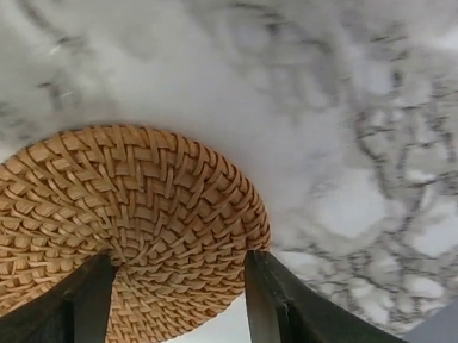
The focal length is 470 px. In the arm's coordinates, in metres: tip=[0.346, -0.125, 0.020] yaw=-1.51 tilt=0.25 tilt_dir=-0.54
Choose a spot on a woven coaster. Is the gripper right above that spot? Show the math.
Woven coaster: pixel (146, 197)
Going straight down, the gripper lands at: (178, 253)
Error right in the picture ≈ -0.009 m
Error up in the picture ≈ 0.021 m
Picture right, in the arm's axes = (cos(yaw), sin(yaw)) = (cos(-1.51), sin(-1.51)) = (0.061, -0.998)
Picture up, in the arm's axes = (-sin(yaw), cos(yaw)) = (0.998, 0.061)
Move = error right · picture right + error up · picture up = -0.009 · (0.061, -0.998) + 0.021 · (0.998, 0.061) = (0.020, 0.010) m
Goal = tip + move = (0.346, -0.125) + (0.020, 0.010) = (0.366, -0.115) m
Length of the move = √(0.020² + 0.010²) = 0.022 m
Lined up (within 0.02 m)? 0.022 ≥ 0.02, so no
